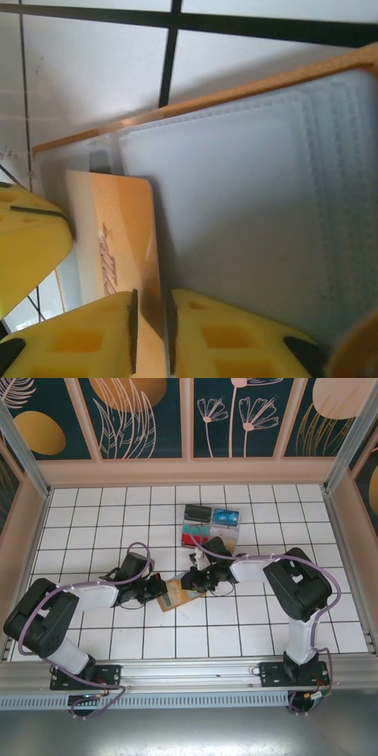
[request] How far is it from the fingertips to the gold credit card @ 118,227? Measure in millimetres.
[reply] 30
